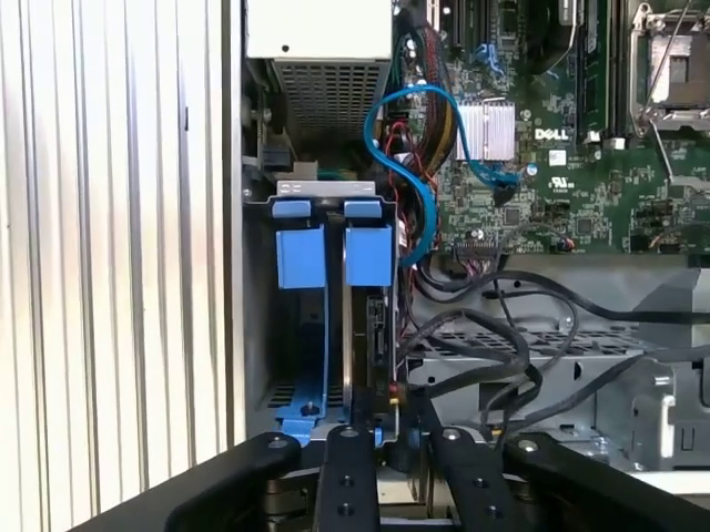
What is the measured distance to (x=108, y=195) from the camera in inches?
13.52

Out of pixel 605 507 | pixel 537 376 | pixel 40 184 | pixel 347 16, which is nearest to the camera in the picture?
pixel 605 507

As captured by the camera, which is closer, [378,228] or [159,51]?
[378,228]

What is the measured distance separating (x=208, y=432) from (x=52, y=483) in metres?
0.130

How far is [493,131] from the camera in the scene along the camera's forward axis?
33.0 centimetres

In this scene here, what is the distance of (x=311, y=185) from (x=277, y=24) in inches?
2.69

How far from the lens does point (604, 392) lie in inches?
10.07

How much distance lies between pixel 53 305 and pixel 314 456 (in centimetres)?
33.0

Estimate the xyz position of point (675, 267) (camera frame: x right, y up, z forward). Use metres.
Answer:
(0.264, 0.004, 0.357)

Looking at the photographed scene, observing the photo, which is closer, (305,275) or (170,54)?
(305,275)

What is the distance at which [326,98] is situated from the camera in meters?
0.231

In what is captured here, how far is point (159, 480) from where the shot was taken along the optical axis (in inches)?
13.84

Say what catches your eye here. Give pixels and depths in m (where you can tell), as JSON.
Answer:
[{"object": "blue cable", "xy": [412, 176]}, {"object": "disk", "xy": [376, 320], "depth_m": 0.205}]

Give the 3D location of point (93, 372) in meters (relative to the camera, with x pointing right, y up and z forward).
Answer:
(-0.208, -0.081, 0.347)

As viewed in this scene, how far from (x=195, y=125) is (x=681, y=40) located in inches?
15.20

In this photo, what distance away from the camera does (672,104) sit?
33.9cm

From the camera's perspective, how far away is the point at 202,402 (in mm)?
353

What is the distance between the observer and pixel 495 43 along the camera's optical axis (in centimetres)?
33.1
